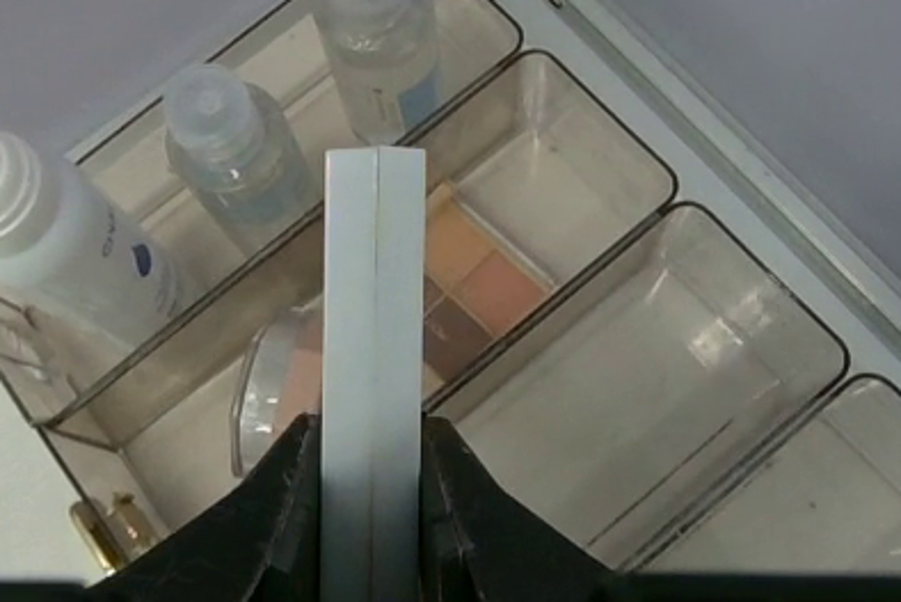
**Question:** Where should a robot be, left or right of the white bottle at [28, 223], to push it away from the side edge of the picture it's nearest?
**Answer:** left

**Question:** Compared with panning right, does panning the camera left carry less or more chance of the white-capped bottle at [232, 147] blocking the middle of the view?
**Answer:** more

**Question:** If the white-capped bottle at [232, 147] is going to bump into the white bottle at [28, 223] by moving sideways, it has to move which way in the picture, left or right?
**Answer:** left

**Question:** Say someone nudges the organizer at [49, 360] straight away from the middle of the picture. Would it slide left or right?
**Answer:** left

